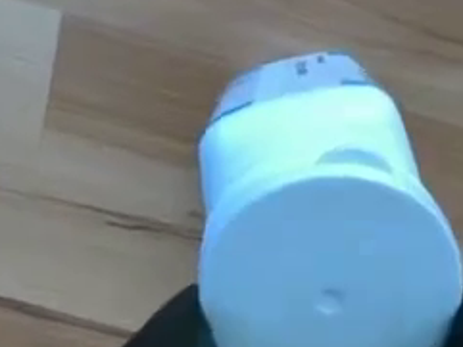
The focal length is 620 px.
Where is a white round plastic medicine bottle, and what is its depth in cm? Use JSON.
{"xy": [329, 261], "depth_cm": 9.0}
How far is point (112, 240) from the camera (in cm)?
18.3
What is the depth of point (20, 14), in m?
0.163
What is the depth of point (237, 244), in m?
0.090
